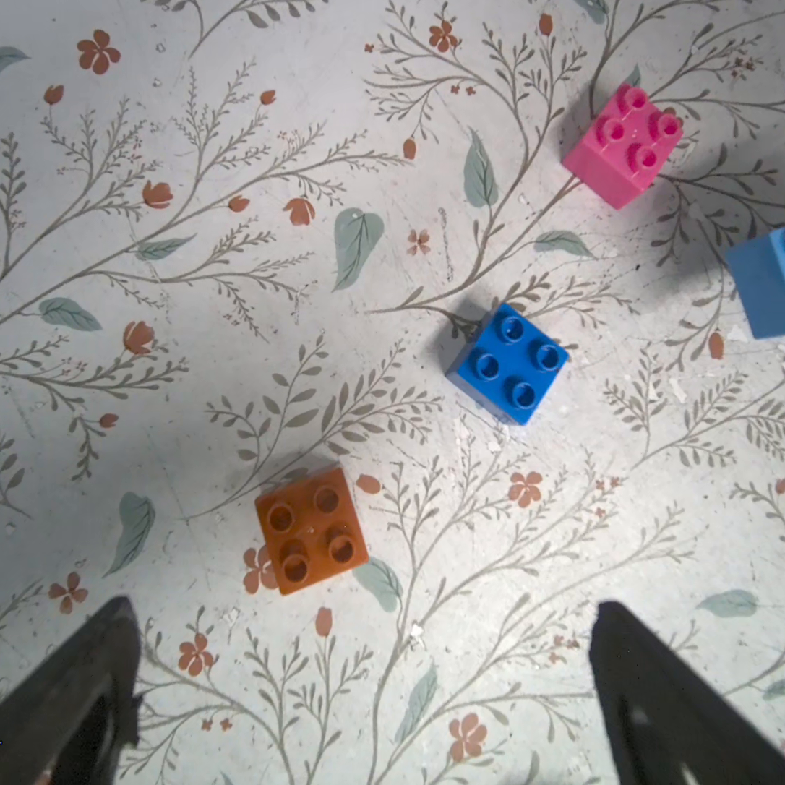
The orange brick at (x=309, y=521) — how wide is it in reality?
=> Approx. 3.1 centimetres
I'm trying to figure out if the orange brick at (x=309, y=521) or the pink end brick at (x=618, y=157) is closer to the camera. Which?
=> The orange brick
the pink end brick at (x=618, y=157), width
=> Approx. 3.1 centimetres
